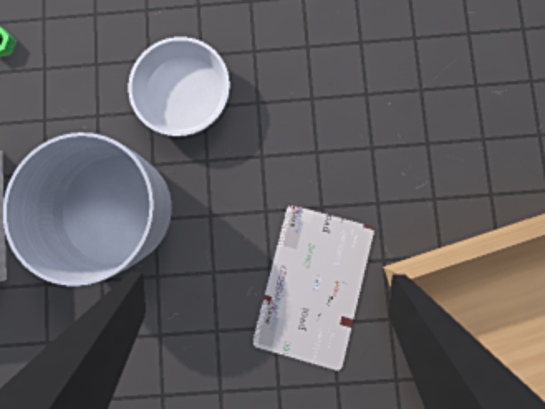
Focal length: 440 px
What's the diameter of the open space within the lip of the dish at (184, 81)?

57 millimeters.

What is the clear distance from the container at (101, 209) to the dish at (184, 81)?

17 millimeters.

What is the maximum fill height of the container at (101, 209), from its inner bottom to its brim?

50 millimeters.

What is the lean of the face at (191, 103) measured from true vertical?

90 deg.

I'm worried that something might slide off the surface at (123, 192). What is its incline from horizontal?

0 deg.

